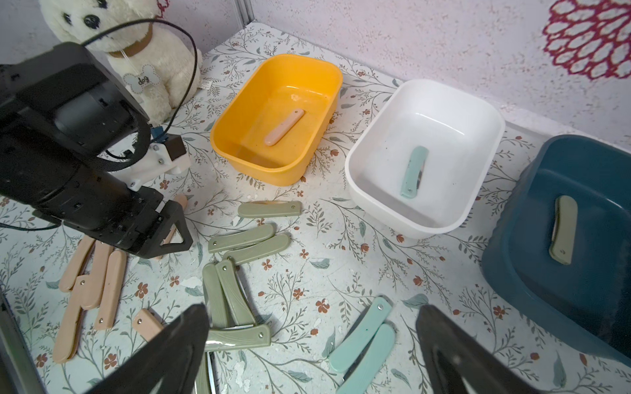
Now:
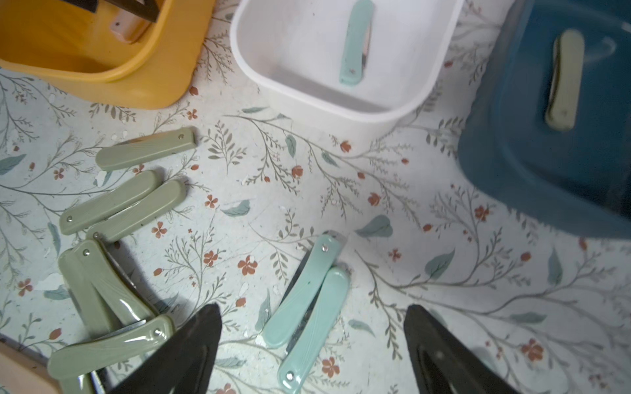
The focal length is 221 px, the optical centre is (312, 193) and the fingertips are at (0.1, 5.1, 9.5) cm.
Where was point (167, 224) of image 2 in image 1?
[272, 262]
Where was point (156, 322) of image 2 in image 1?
[261, 328]
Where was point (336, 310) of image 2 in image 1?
[383, 357]
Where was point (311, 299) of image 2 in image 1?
[365, 343]
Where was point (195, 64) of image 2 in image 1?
[308, 163]
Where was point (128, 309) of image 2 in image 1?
[242, 314]
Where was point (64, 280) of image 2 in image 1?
[201, 283]
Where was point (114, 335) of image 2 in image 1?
[232, 329]
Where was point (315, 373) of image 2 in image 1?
out of view
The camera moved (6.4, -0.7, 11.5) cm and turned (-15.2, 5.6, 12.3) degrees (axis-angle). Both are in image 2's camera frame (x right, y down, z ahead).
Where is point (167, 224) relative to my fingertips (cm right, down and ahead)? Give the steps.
Match in image 1: (272, 262)
Lens distortion: small
Corrected for the turn = (272, 262) rotated by (15.2, -5.6, -12.3) degrees = (261, 211)
Parallax in x = 261 − 167 = 94 px
Pixels from centre = 261 − 312 = -51 px
Depth = (focal length × move right − pixels from centre × move ahead) / parallax = (221 × 6.4 − (-51) × 11.5) / 94 = (1414.4 − (-586.5)) / 94 = 2000.9 / 94 = 21.3 cm
Right of the camera ≈ -14.0 cm
Down from the camera ≈ 2.8 cm
Offset = (right, down, depth) − fingertips = (-14.0, 2.8, 21.3) − (0.1, 5.1, 9.5) = (-14.1, -2.3, 11.8) cm
Between the fingers? no
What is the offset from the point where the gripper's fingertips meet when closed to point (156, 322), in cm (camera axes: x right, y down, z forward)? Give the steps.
Match in image 1: (261, 328)
Lens distortion: small
Corrected for the turn = (261, 328) rotated by (15.2, -5.6, -12.3) degrees = (267, 268)
Parallax in x = 267 − 156 = 111 px
Pixels from centre = 267 − 312 = -45 px
Depth = (focal length × move right − pixels from centre × move ahead) / parallax = (221 × 6.4 − (-45) × 11.5) / 111 = (1414.4 − (-517.5)) / 111 = 1931.9 / 111 = 17.4 cm
Right of the camera ≈ -12.3 cm
Down from the camera ≈ 9.5 cm
Offset = (right, down, depth) − fingertips = (-12.3, 9.5, 17.4) − (0.1, 5.1, 9.5) = (-12.4, 4.4, 7.9) cm
Between the fingers? no
